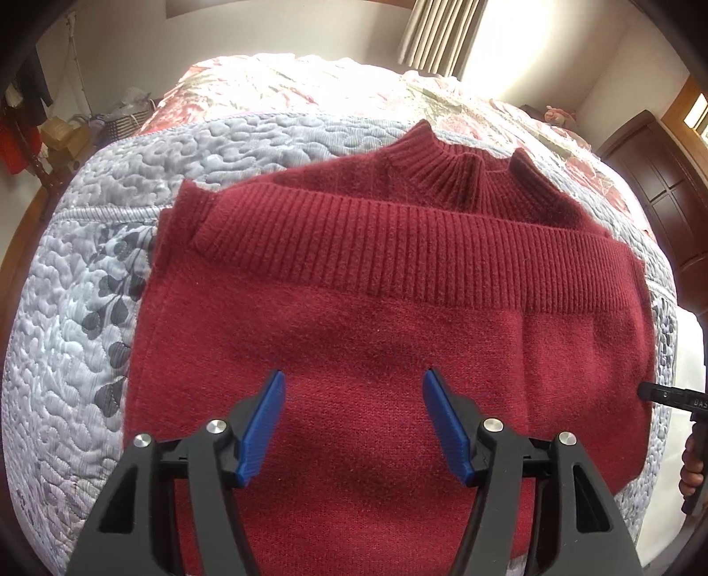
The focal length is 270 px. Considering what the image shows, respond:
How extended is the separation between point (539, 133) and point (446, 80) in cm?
64.0

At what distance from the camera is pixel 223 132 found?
218mm

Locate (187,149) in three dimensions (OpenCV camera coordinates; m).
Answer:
(-0.169, -0.153, 0.205)

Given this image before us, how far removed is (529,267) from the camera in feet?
0.542

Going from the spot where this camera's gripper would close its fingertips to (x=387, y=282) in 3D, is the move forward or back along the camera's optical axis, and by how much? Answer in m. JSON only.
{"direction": "forward", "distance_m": 0.027}

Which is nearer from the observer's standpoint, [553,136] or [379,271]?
[379,271]

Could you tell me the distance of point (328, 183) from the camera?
0.602 ft

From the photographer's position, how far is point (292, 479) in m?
0.116

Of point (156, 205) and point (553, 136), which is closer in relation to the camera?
point (156, 205)

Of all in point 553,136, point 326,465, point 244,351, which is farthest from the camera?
point 553,136

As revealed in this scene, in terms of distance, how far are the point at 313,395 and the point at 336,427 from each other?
21mm

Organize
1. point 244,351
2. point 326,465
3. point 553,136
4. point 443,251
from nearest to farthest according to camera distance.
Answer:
point 326,465 → point 244,351 → point 443,251 → point 553,136

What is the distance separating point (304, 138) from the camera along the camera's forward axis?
208mm

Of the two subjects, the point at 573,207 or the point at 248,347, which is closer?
the point at 248,347

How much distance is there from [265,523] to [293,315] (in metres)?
0.124

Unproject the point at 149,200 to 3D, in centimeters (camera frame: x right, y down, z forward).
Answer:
(-19.0, -9.3, 18.6)

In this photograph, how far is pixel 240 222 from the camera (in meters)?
0.161

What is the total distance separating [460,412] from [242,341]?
11.7 cm

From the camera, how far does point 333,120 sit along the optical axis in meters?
0.227

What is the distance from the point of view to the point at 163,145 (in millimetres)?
198

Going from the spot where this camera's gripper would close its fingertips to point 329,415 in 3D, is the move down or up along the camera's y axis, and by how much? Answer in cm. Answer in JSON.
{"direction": "down", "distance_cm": 2.5}

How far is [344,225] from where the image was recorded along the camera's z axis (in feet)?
0.548

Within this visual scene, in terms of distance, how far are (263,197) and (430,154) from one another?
0.137 m

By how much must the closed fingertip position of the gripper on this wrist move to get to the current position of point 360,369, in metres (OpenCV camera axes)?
(0.004, 0.002, 0.014)

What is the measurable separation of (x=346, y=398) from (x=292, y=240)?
99 mm

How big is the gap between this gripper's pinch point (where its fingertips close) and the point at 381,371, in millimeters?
21

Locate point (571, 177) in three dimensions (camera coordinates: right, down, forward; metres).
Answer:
(0.786, -0.448, 0.673)
